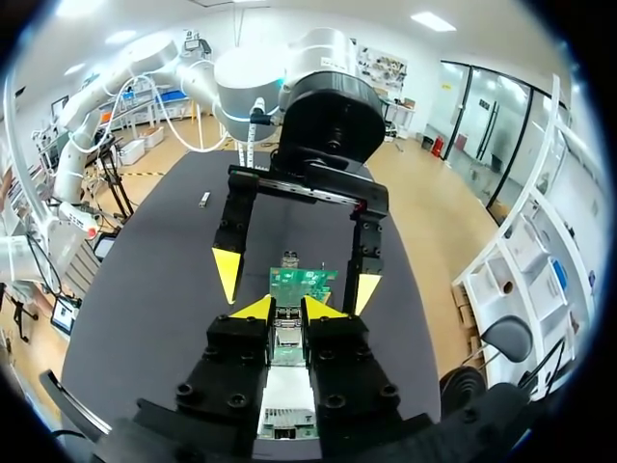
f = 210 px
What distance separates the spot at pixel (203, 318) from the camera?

About 27.2cm

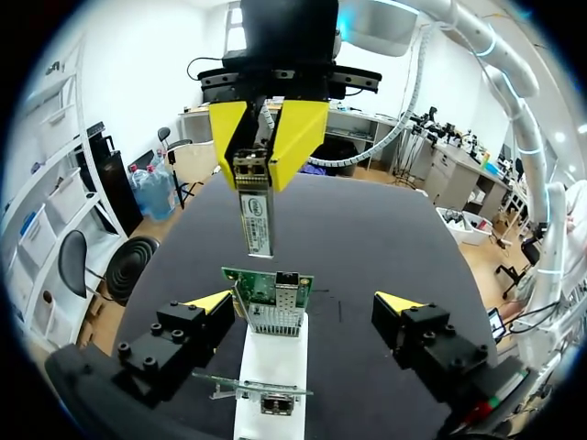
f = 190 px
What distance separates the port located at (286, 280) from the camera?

About 12.8cm

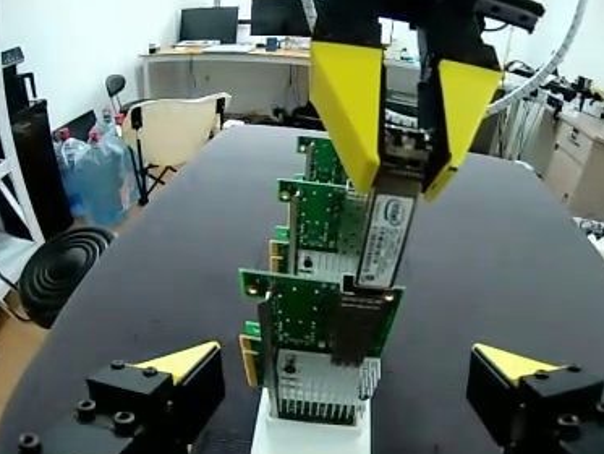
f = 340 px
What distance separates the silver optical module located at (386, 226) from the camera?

About 10.7cm

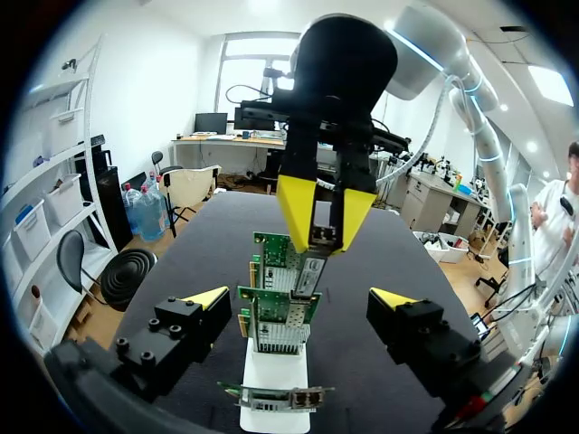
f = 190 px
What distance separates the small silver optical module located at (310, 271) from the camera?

About 12.0cm

